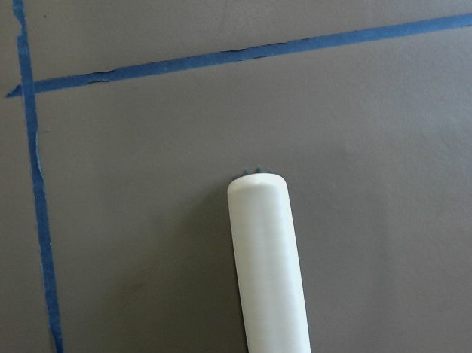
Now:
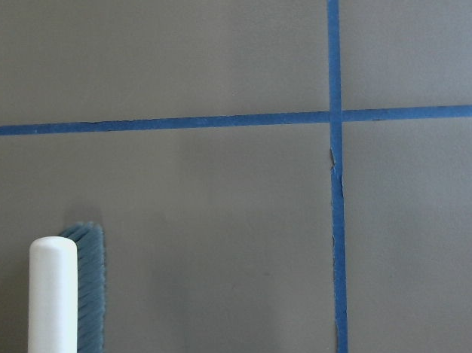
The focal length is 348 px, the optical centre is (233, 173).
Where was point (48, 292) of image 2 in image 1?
[268, 240]
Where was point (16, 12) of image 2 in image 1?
out of view
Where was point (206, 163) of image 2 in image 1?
[382, 80]
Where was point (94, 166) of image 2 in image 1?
[248, 102]
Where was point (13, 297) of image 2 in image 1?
[166, 274]
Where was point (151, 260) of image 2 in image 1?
[336, 200]
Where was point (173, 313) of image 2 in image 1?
[371, 257]
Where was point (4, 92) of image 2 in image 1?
[115, 27]
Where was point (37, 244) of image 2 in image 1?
[241, 184]
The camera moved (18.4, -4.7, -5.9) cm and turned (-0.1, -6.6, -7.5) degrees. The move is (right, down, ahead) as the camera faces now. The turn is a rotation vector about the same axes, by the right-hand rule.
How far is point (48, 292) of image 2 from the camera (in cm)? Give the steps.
Same point in image 1: (268, 240)
Lens distortion: small
With the camera's turn undone = (268, 240) rotated by (0.1, 6.6, 7.5) degrees = (300, 247)
Parallax in x = 300 - 48 = 252 px
Pixels from centre = 300 - 233 = 67 px
Depth = (focal length × move right - pixels from centre × move ahead) / parallax = (348 × 18.4 - 67 × (-5.9)) / 252 = (6403.2 - (-395.3)) / 252 = 6798.5 / 252 = 27.0 cm
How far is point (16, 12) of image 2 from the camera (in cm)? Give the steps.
Same point in image 1: out of view, so can't triangulate
Depth ≈ 35.3 cm
